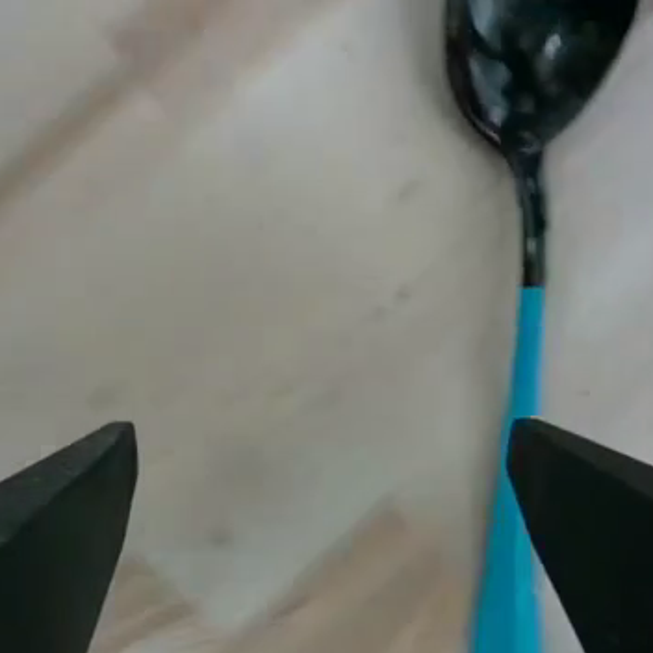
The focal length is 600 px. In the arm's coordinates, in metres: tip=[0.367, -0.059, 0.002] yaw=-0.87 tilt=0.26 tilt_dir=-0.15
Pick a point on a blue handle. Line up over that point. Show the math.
Blue handle: pixel (509, 611)
Spot straight below the gripper: (298, 413)
Gap right in the image ≈ 0.052 m
Gap up in the image ≈ -0.053 m
Image right, in the arm's axes = (cos(yaw), sin(yaw)) = (cos(-0.87), sin(-0.87)) = (0.645, -0.764)
Image up, in the arm's axes = (-sin(yaw), cos(yaw)) = (0.764, 0.645)
Move = gap right · image right + gap up · image up = 0.052 · (0.645, -0.764) + (-0.053) · (0.764, 0.645) = (-0.007, -0.074) m
New position = tip + move = (0.367, -0.059) + (-0.007, -0.074) = (0.360, -0.133) m
Length of the move = √((-0.007)² + (-0.074)²) = 0.074 m
Lined up before moving (within 0.02 m)? 0.074 ≥ 0.02, so no
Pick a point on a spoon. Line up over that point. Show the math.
Spoon: pixel (529, 47)
Spot straight below the gripper: (298, 413)
Gap right in the image ≈ 0.043 m
Gap up in the image ≈ 0.072 m
Image right, in the arm's axes = (cos(yaw), sin(yaw)) = (cos(-0.87), sin(-0.87)) = (0.645, -0.764)
Image up, in the arm's axes = (-sin(yaw), cos(yaw)) = (0.764, 0.645)
Move = gap right · image right + gap up · image up = 0.043 · (0.645, -0.764) + 0.072 · (0.764, 0.645) = (0.083, 0.014) m
New position = tip + move = (0.367, -0.059) + (0.083, 0.014) = (0.450, -0.045) m
Length of the move = √(0.083² + 0.014²) = 0.084 m
Lined up before moving (within 0.02 m)? 0.084 ≥ 0.02, so no
